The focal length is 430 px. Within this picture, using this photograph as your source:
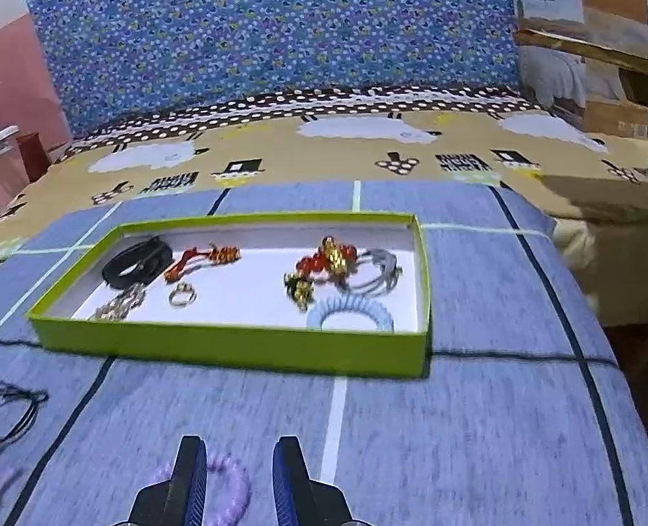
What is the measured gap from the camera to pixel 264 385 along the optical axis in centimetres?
23.7

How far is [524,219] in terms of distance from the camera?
0.40m

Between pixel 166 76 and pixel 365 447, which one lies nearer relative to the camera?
pixel 365 447

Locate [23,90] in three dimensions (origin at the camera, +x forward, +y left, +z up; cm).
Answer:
(129.7, 110.4, 74.5)

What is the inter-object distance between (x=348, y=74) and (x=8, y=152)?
3.679 ft

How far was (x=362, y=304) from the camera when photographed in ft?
0.94

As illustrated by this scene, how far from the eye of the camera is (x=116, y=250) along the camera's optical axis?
15.01 inches

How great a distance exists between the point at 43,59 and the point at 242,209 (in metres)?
1.44

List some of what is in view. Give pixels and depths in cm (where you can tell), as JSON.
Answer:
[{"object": "black cord bracelet", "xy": [3, 412]}, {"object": "green-rimmed white tray", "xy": [231, 344], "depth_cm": 24.1}, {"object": "purple coil hair tie", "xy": [226, 491]}]

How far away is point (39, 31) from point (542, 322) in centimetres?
176.7

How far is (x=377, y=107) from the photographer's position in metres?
1.24

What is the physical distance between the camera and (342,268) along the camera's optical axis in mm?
305

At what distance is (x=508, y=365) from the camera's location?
23.9 cm

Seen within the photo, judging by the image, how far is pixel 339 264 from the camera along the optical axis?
0.30 meters

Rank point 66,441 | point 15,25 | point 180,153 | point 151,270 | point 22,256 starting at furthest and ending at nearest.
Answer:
point 15,25 → point 180,153 → point 22,256 → point 151,270 → point 66,441

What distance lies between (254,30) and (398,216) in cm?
124.0

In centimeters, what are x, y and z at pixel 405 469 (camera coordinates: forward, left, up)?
(18.5, -4.2, -9.4)

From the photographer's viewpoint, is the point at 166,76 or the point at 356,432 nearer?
the point at 356,432
